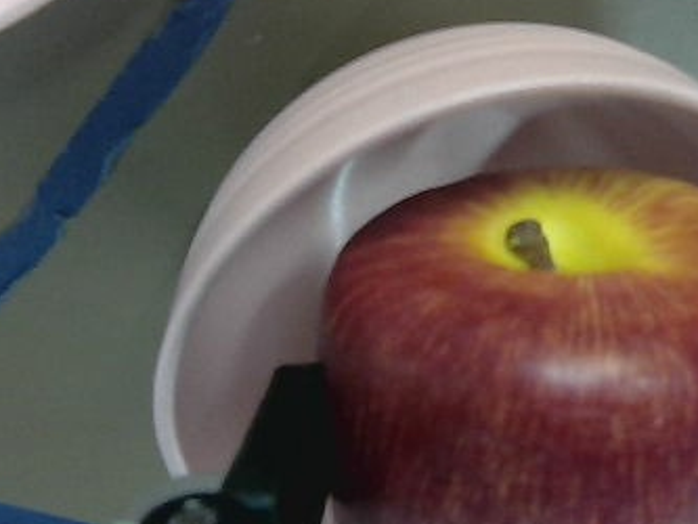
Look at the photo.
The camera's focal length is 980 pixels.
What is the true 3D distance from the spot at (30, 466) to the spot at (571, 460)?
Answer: 6.5 inches
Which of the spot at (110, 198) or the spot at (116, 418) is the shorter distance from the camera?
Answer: the spot at (110, 198)
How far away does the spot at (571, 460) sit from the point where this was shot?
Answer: 4.7 inches
